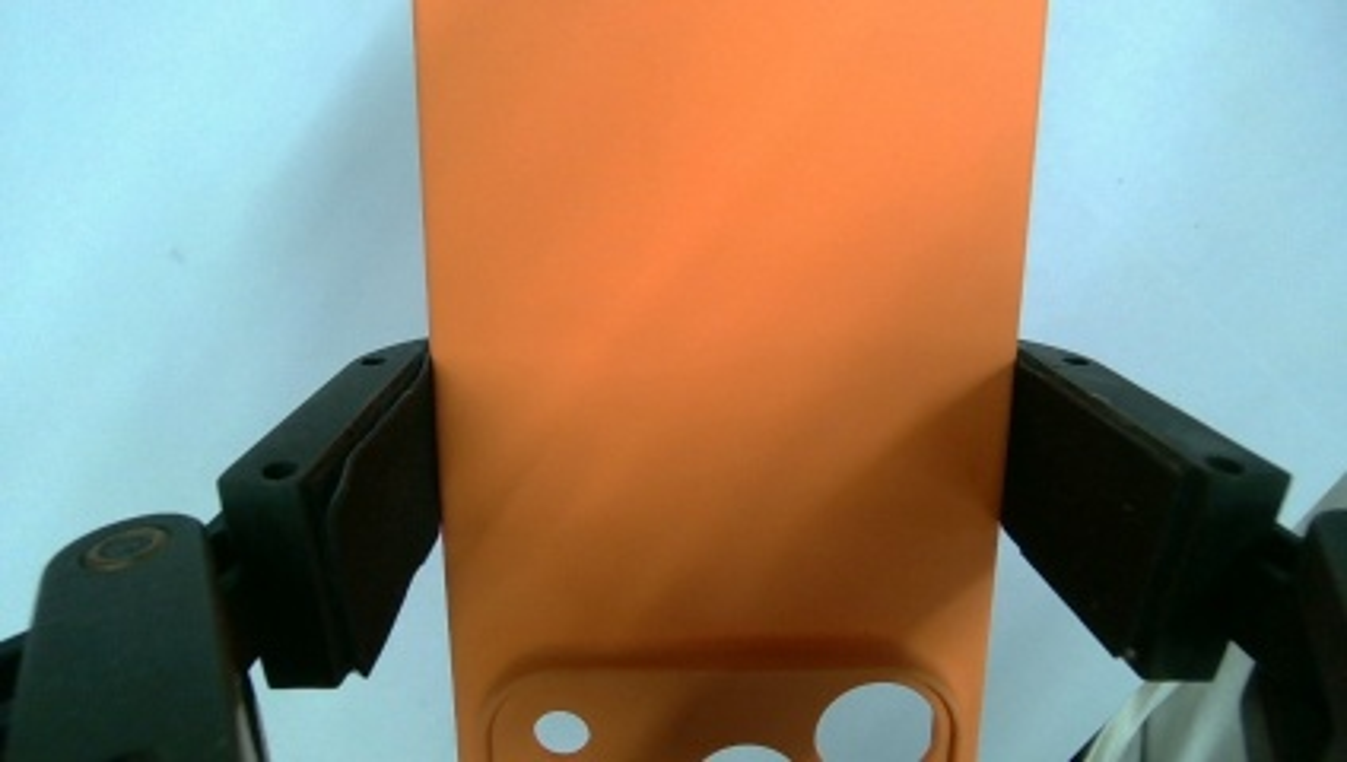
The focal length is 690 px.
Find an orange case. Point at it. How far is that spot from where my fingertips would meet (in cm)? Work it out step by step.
Where the fingertips would meet: at (735, 393), depth ~ 11.2 cm
Orange case: at (725, 173), depth ~ 7.8 cm
Ahead = object depth - fingertip depth = 7.8 - 11.2 = -3.4 cm
Right of the fingertips ~ -0.4 cm
Down from the fingertips ~ -2.6 cm
Total distance = sqrt(ahead**2 + right**2 + down**2) = sqrt((-3.4)**2 + (-0.4)**2 + (-2.6)**2) = 4.3 cm
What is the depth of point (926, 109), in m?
0.08
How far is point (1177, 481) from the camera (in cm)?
6.2
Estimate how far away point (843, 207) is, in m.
0.08
